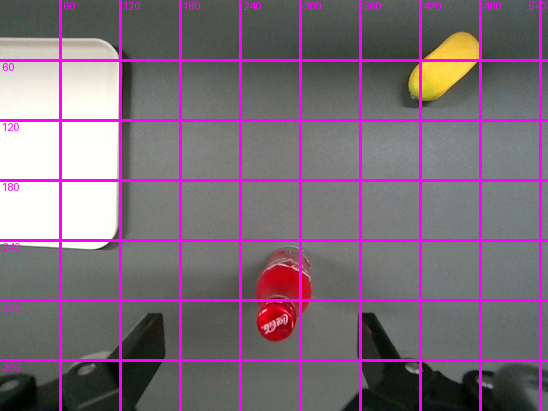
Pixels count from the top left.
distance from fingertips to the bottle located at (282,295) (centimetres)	8.9
